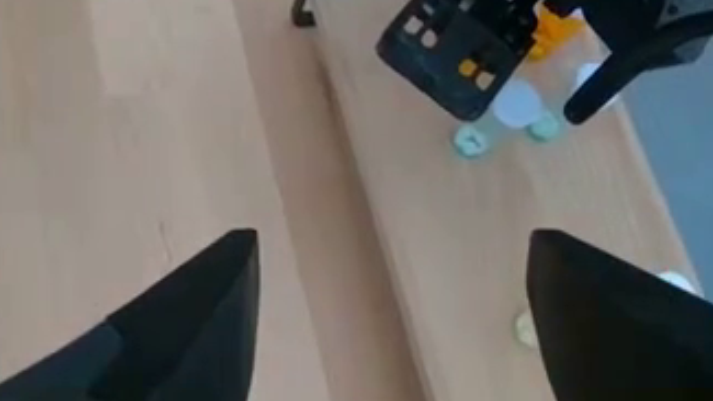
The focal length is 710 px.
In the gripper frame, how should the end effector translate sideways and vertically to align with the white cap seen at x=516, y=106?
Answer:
9.7 cm right and 6.3 cm down.
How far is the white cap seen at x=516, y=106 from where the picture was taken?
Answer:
Approx. 38.6 cm.
